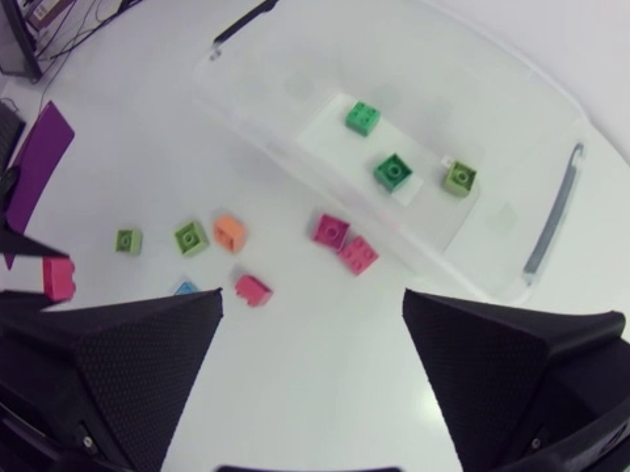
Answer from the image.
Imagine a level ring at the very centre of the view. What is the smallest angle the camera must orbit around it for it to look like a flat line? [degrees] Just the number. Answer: 78
